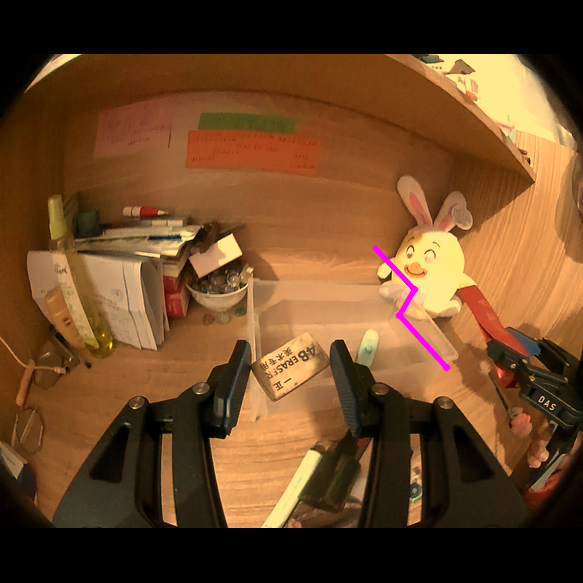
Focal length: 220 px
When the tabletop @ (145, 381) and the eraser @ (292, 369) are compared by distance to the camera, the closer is the eraser.
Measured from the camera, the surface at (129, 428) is 0.049 m away.
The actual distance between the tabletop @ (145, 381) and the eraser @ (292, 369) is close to 0.214 m.
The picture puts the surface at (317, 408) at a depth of 0.226 m.
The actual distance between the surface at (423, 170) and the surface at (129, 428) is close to 0.534 m.
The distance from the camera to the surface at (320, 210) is 0.374 m.
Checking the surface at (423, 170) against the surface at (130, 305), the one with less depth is the surface at (130, 305).
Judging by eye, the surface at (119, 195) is 0.265 m from the camera.
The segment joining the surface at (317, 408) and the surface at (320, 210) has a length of 0.311 m.
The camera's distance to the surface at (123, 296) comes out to 0.204 m.
